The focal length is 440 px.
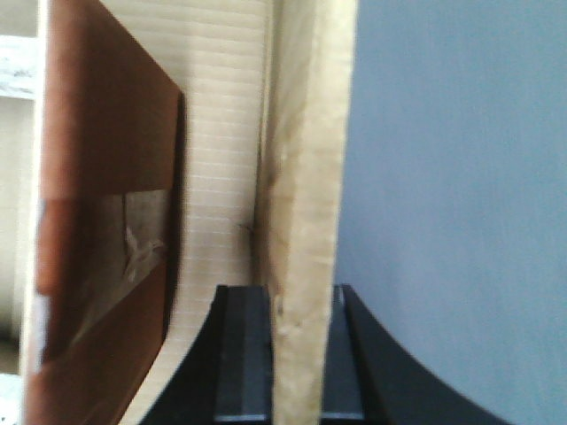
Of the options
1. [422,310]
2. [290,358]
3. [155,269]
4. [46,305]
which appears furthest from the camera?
[422,310]

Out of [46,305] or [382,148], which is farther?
[382,148]

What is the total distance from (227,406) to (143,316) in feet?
0.40

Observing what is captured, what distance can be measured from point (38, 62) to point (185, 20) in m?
0.17

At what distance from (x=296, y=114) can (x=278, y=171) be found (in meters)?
0.03

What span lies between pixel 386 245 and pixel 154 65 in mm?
255

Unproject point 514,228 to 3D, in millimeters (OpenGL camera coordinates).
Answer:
(194, -26, -367)

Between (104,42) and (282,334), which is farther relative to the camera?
(104,42)

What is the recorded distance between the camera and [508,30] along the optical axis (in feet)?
1.29

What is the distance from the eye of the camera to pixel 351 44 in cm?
7.0

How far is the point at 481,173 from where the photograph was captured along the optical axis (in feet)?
1.22

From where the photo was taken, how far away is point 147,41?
24.6 cm

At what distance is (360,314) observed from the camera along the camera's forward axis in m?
0.09

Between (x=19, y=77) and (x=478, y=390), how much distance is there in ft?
1.19

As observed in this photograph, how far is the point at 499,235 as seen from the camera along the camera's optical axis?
0.37m

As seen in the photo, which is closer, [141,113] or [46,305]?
[46,305]

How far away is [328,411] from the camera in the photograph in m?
0.07

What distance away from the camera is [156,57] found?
0.24 m

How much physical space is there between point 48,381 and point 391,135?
1.103ft

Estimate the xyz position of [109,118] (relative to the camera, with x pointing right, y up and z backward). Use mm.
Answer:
(-49, 23, -124)

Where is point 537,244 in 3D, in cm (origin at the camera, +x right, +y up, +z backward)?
(21.3, -3.9, -36.7)

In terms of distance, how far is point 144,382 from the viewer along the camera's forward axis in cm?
23.1

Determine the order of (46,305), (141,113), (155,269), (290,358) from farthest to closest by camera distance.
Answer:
1. (155,269)
2. (141,113)
3. (46,305)
4. (290,358)
